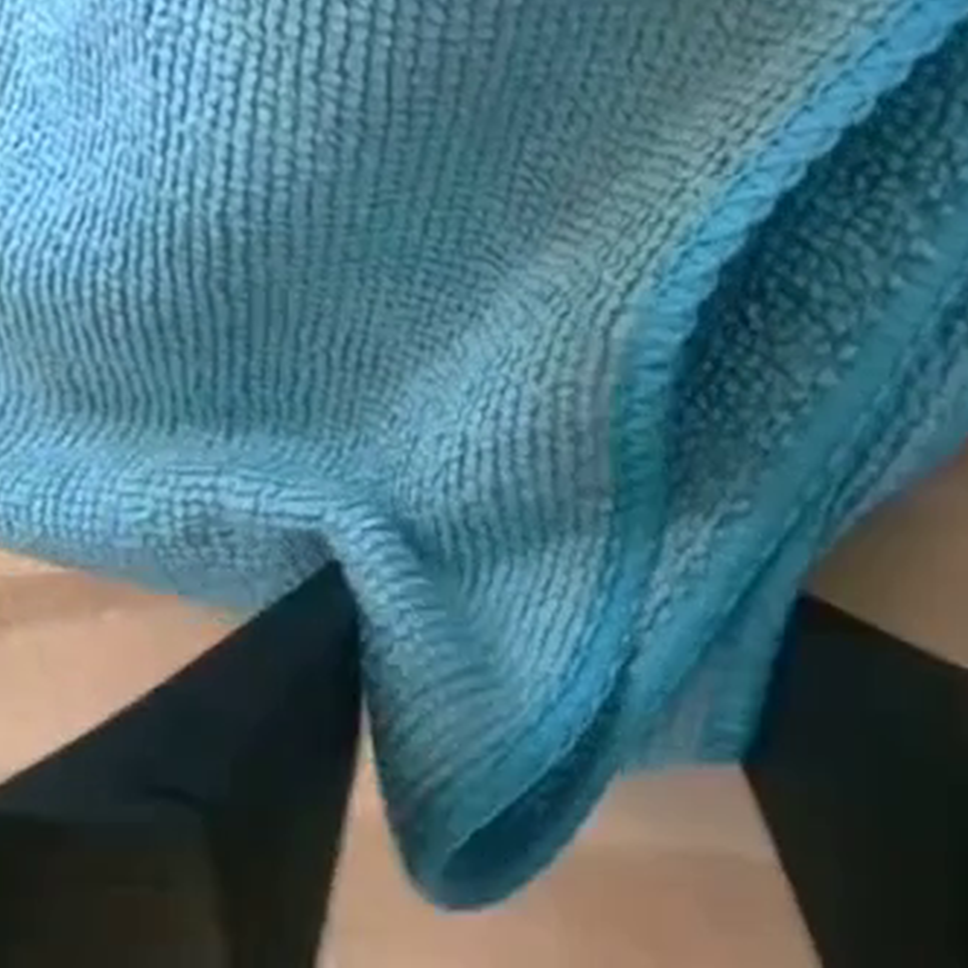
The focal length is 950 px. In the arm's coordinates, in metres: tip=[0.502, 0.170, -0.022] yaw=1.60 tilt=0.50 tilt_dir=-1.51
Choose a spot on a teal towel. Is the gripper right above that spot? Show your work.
Teal towel: at (476, 255)
Where the gripper would land: (571, 601)
Gap right in the picture ≈ -0.008 m
Gap up in the picture ≈ 0.040 m
Picture right, in the arm's axes = (cos(yaw), sin(yaw)) = (cos(1.60), sin(1.60)) = (-0.029, 1.000)
Picture up, in the arm's axes = (-sin(yaw), cos(yaw)) = (-1.000, -0.029)
Move = gap right * picture right + gap up * picture up = -0.008 * (-0.029, 1.000) + 0.040 * (-1.000, -0.029) = (-0.040, -0.009) m
Target = tip + move = (0.502, 0.170) + (-0.040, -0.009) = (0.462, 0.161) m
Length of the move = sqrt((-0.040)^2 + (-0.009)^2) = 0.041 m
Lined up (within 0.02 m)? 0.041 >= 0.02, so no
